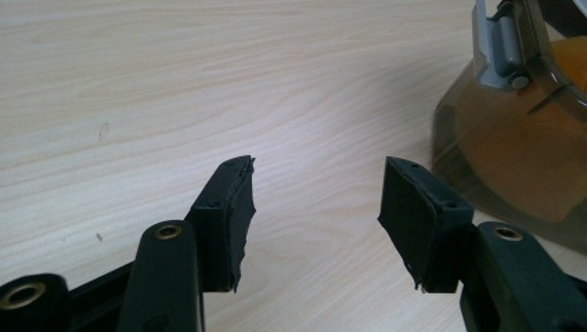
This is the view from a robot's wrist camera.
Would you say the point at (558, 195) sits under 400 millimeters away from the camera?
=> Yes.
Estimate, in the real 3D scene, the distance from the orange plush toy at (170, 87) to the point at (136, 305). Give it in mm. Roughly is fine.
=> No orange plush toy in this image.
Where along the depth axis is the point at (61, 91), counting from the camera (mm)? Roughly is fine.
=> Approximately 231 millimeters.
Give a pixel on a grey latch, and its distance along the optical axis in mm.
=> (501, 47), 205 millimeters
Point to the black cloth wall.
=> Not in view.
